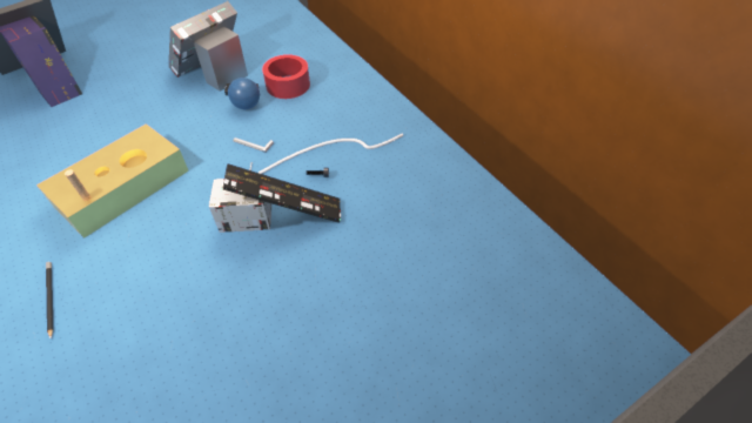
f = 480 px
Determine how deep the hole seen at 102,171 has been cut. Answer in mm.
9

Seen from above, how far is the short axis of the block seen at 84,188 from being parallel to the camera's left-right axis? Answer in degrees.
41

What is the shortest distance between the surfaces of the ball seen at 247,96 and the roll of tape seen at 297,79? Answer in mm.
28

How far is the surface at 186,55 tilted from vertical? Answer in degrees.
32

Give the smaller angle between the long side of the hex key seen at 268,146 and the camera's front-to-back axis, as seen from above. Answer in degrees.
66

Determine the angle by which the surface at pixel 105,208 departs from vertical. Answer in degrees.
0

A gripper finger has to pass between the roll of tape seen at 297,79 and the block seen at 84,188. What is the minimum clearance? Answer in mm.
263

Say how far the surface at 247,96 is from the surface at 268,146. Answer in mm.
128

